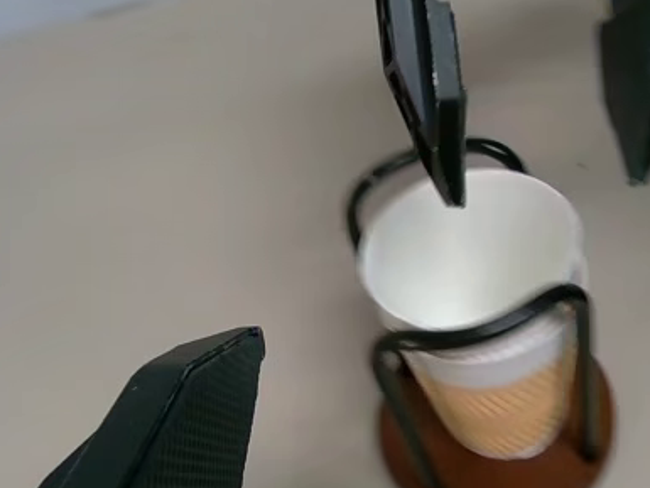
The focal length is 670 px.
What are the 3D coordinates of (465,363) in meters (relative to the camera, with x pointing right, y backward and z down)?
(0.044, -0.206, 0.038)

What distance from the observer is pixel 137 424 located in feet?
0.236

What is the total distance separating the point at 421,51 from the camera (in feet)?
0.566

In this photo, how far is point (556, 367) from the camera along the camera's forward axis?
22.0 cm

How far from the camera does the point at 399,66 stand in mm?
173

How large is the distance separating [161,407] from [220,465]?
1.6 cm

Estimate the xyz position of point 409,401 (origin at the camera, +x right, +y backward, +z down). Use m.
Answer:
(0.038, -0.292, 0.070)

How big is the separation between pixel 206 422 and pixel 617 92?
16.5cm

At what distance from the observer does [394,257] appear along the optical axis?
24.4 cm

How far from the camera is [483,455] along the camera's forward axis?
0.267m

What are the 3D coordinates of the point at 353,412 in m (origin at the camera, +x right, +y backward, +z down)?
(0.013, -0.302, 0.077)

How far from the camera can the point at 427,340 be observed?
197mm

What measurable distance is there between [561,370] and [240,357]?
162 mm

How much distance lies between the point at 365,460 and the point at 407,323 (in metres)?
0.104

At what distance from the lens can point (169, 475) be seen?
0.234 ft

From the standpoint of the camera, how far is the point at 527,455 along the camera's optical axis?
0.260 meters
